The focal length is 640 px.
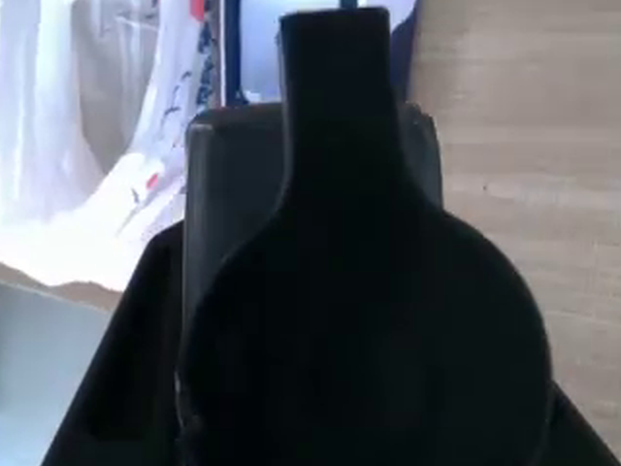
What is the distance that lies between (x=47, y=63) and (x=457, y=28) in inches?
13.04

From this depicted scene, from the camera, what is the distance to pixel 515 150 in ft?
1.19

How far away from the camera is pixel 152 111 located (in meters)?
0.42

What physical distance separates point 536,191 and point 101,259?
0.29 metres

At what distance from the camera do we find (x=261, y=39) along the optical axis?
0.37 m

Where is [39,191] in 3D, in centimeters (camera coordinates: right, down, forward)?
(-22.2, -3.5, 50.0)

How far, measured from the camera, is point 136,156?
423 mm

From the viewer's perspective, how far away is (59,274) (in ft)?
1.52

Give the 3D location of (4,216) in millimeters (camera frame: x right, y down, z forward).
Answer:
(-245, -14, 484)

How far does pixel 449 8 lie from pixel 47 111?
32.4 centimetres

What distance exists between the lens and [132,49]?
0.49m

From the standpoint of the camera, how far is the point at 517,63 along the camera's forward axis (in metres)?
0.36

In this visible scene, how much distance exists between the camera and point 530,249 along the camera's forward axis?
14.12 inches

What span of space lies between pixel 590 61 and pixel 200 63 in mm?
231

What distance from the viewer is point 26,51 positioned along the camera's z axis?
52.6 centimetres

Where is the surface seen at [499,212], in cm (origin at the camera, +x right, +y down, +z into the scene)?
(10.3, -1.1, 36.7)

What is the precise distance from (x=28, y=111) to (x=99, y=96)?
0.07m

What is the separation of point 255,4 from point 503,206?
0.18 meters
